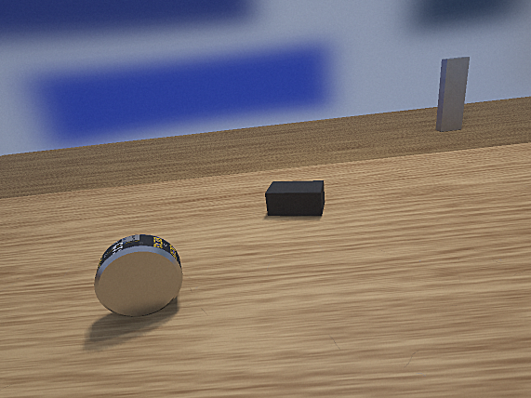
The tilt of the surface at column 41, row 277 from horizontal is 0 degrees.
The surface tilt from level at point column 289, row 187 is 0 degrees.
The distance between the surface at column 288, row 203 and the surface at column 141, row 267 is 10 inches.
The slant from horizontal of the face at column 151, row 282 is 90 degrees.
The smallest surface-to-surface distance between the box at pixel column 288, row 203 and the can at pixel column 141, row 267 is 8 inches.
